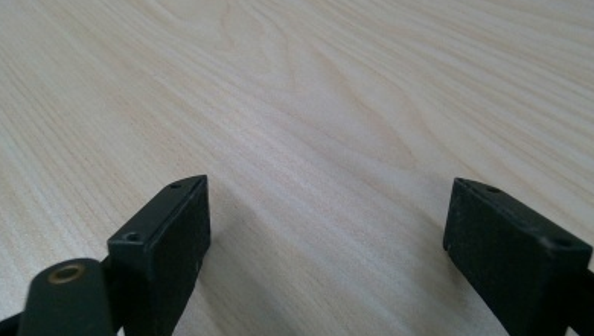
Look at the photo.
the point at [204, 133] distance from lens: 12.4 cm.
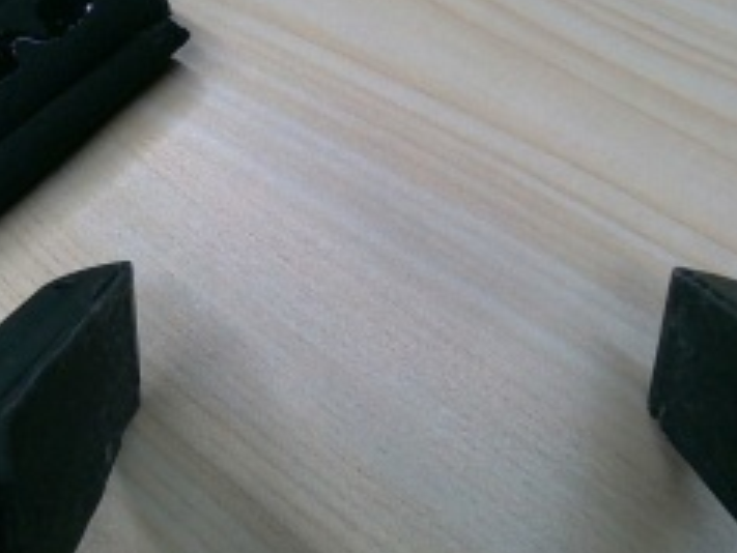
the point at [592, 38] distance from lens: 14.0 cm.
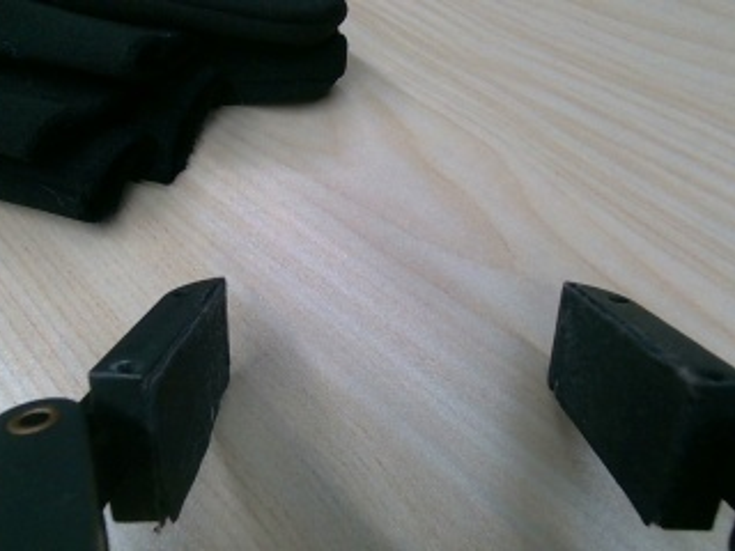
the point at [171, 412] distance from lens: 6.4 cm.
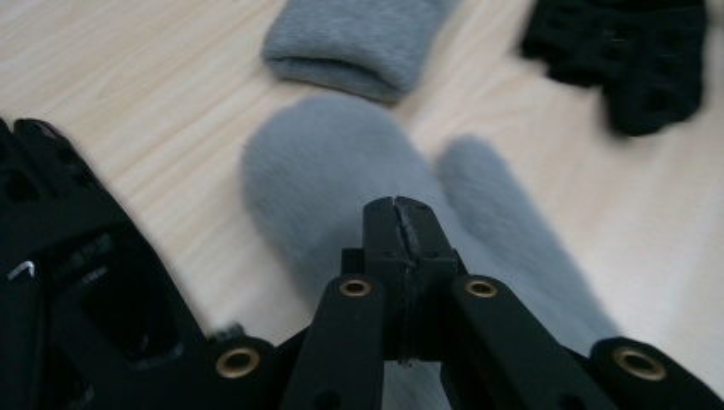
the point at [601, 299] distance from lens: 15.5 cm.
